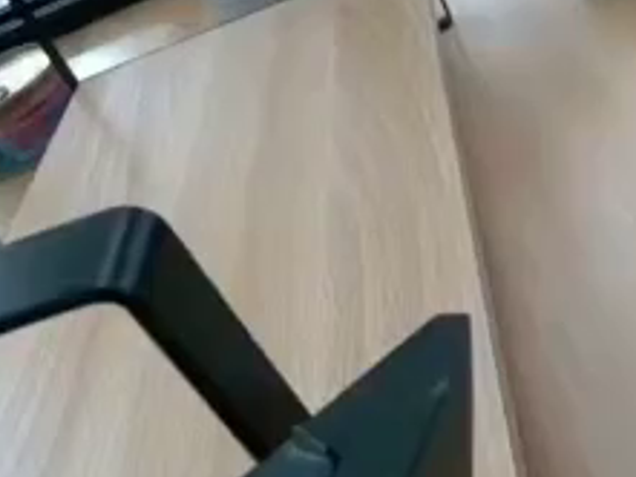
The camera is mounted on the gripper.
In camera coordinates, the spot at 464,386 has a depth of 8.7 cm.
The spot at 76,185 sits 40.8 cm from the camera.
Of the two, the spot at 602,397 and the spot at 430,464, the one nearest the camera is the spot at 430,464.
